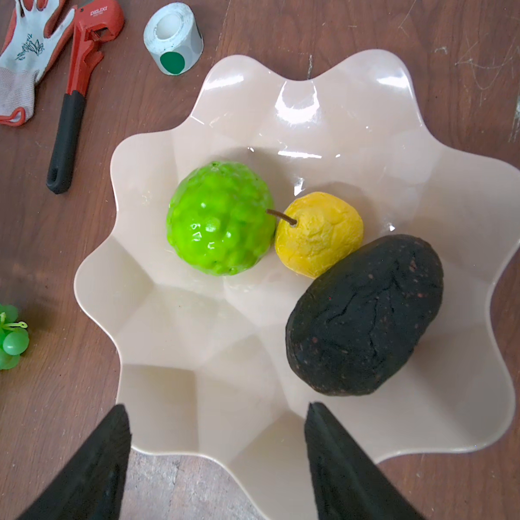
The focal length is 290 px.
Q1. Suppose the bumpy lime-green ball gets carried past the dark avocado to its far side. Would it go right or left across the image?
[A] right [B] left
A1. [A] right

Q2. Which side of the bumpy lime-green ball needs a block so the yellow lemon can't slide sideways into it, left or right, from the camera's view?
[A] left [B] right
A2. [B] right

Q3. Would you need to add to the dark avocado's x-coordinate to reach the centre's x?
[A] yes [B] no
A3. [B] no

